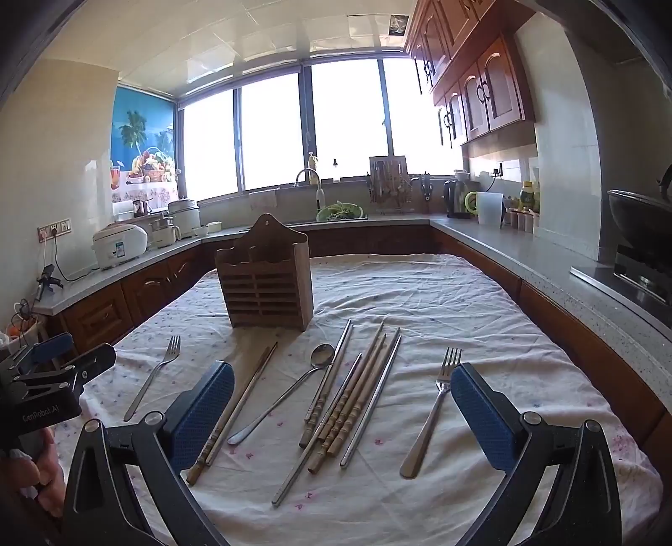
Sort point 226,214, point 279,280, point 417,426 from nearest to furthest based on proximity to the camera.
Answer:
point 417,426 < point 279,280 < point 226,214

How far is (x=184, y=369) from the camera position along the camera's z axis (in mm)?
312

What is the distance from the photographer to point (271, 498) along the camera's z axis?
14.8 centimetres

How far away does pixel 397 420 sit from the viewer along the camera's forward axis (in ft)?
0.736

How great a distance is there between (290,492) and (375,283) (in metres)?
0.484

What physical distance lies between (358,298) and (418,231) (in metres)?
1.008

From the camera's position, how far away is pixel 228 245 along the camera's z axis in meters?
1.509

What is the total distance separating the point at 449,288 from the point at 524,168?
3.768ft

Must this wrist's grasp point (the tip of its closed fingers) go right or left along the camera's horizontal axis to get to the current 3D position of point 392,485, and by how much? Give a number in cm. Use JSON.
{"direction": "right", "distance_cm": 3.9}

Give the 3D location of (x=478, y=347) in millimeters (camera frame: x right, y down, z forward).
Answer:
(188, 81, 315)

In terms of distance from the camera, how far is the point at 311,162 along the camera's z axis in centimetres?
181.5

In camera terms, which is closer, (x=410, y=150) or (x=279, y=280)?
(x=279, y=280)

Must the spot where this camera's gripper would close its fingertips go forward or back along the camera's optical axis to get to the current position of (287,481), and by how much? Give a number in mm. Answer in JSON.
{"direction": "forward", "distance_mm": 34}

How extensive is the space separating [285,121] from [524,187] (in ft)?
6.309

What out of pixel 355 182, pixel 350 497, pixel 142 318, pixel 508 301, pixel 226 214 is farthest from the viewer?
pixel 226 214

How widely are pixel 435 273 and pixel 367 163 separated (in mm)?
1638

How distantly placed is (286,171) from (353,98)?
87.2 cm

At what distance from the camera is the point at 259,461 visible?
18.4cm

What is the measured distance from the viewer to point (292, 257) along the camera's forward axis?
1.219ft

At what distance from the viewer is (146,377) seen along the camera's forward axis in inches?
11.32

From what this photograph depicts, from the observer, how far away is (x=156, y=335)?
0.408 m

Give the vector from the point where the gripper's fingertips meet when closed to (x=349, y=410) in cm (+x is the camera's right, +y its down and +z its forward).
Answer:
(0.7, 8.6, 11.1)

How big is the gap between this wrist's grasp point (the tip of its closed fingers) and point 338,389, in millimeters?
168

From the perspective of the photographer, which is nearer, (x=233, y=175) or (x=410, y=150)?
(x=410, y=150)

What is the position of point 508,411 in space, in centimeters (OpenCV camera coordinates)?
(5.5, 4.1, 6.5)

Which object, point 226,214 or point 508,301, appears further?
point 226,214

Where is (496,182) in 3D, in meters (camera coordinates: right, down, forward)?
(1.049, -0.713, 1.420)
